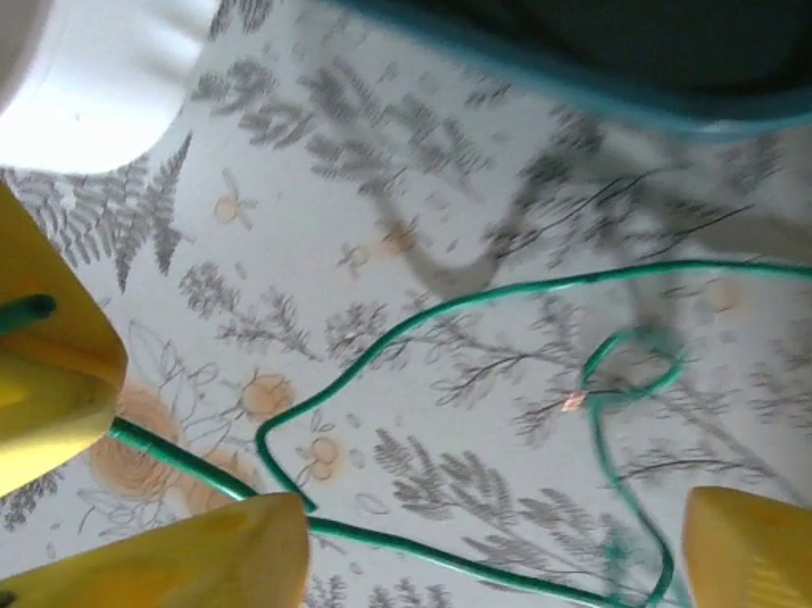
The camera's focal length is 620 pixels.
Prompt: Looking at this image, which object is farther from the gripper's fingertips: the white container at pixel (88, 48) or the teal bin at pixel (676, 103)?
Response: the white container

Prompt: In the picture, would the white container at pixel (88, 48) be moved right or left to get to the small curl at pixel (636, 365)?
Response: right

Prompt: To reach the small curl at pixel (636, 365) in this image, which way should the white container at pixel (88, 48) go vertically?
Response: down

Prompt: So to get the small curl at pixel (636, 365) to the teal bin at pixel (676, 103), are we moving it closer to the camera or farther from the camera?
Response: closer

